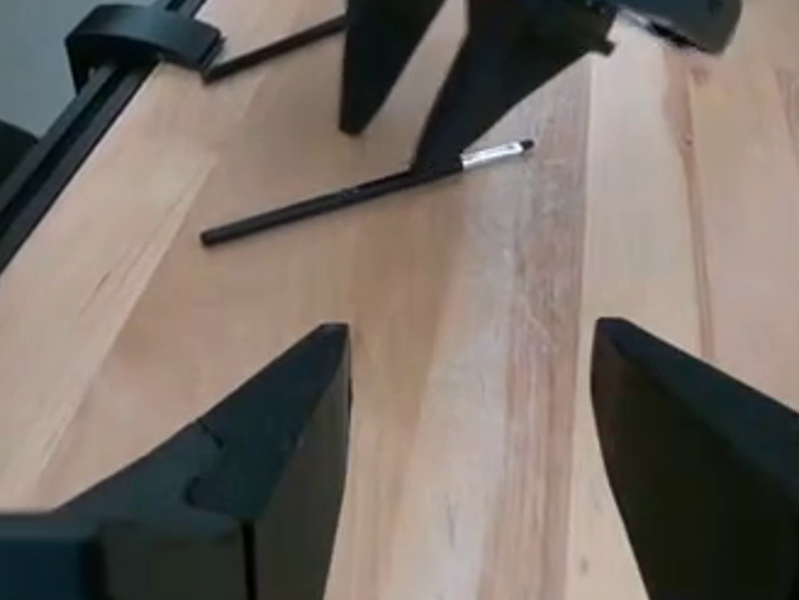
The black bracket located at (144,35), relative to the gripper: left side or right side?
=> Hmm, left.
